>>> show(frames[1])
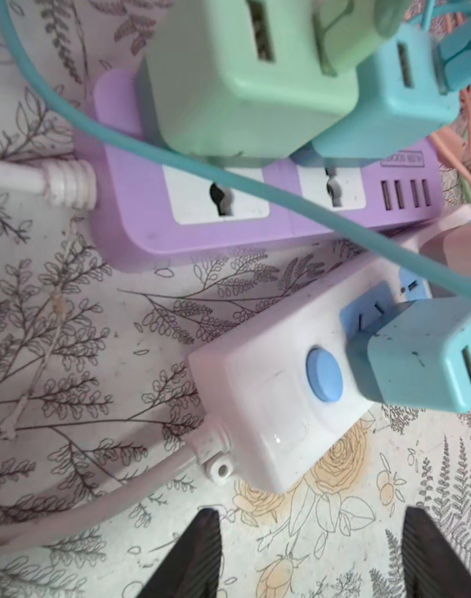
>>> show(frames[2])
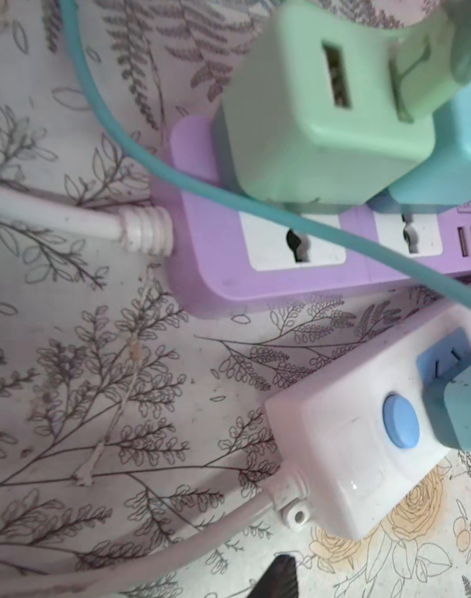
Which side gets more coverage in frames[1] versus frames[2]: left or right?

right

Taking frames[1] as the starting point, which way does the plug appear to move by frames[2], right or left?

right

